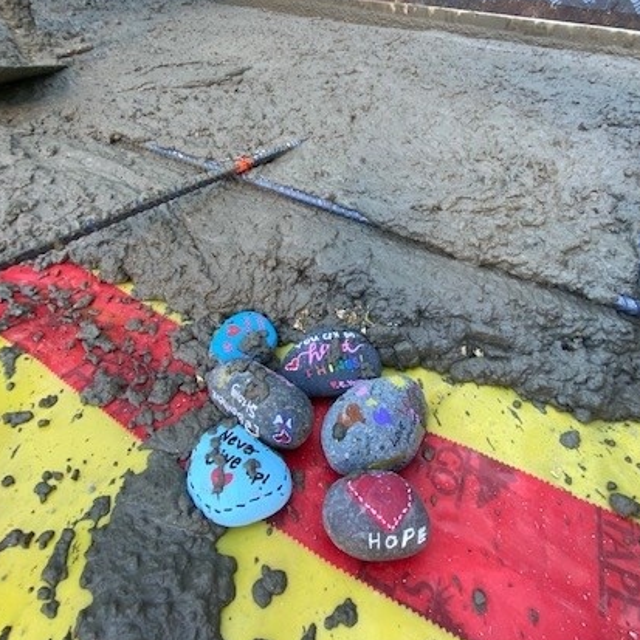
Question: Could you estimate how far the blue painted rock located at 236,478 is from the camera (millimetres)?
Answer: Measured from the camera, the blue painted rock located at 236,478 is 579 millimeters away.

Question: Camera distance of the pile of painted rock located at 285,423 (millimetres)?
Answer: The pile of painted rock located at 285,423 appears at a camera distance of 617 millimeters.

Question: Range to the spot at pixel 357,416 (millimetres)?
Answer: The camera sees the spot at pixel 357,416 at a depth of 616 millimeters.

